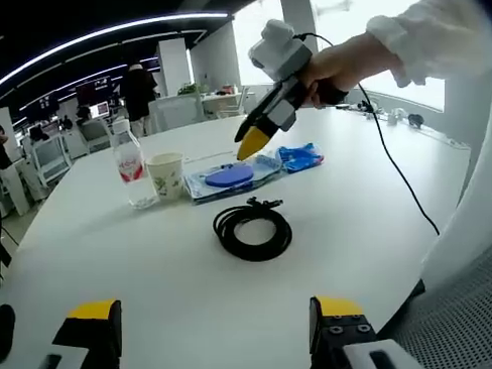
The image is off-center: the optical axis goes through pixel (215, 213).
Query: xyz of the paper cup relative to the camera, in mm, axes x right, y down, z forward.
Result: [-91, -73, 372]
Query: camera frame is x right, y down, z forward. where is the bottle, in mm?
Result: [-153, -87, 354]
